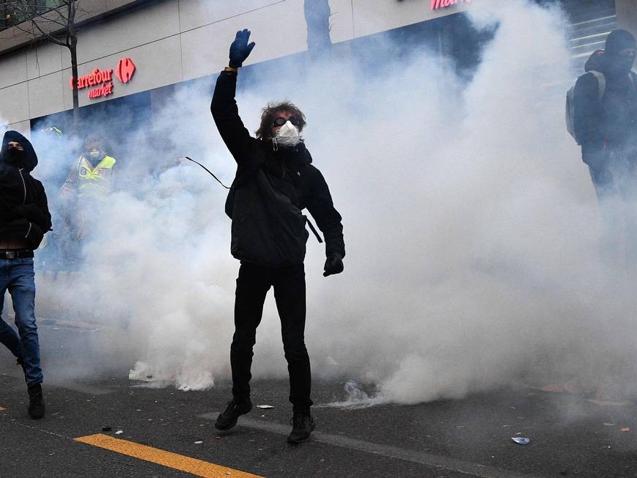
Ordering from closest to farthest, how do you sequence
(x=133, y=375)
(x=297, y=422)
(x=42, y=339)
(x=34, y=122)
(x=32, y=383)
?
(x=297, y=422), (x=32, y=383), (x=133, y=375), (x=42, y=339), (x=34, y=122)

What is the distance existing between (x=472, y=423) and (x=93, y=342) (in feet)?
12.0

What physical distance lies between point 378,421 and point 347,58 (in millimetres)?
3682

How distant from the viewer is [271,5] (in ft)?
26.1

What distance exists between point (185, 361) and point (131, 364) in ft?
2.64

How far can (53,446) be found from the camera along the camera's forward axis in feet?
11.9

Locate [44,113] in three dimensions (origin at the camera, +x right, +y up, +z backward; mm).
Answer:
(-5550, 2545, -15331)

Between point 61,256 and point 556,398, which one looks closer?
point 556,398

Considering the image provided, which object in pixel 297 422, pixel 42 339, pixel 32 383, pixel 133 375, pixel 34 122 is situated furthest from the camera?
pixel 34 122

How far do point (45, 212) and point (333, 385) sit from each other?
203 centimetres

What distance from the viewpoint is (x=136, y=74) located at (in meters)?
13.0

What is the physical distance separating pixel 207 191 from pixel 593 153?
9.10ft

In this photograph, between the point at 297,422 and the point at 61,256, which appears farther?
the point at 61,256

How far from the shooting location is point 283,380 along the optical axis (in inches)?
193

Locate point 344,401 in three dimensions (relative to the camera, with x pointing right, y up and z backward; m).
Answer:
(0.15, -0.91, -4.30)

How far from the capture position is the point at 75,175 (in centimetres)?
737

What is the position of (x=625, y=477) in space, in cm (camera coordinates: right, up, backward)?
(118, -91, -294)

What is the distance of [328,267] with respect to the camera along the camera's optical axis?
12.0 ft

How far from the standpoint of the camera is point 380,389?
14.6ft

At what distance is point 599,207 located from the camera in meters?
4.64

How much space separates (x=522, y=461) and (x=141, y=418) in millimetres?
2029

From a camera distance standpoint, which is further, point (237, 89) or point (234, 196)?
point (237, 89)

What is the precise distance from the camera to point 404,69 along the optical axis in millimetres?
5975
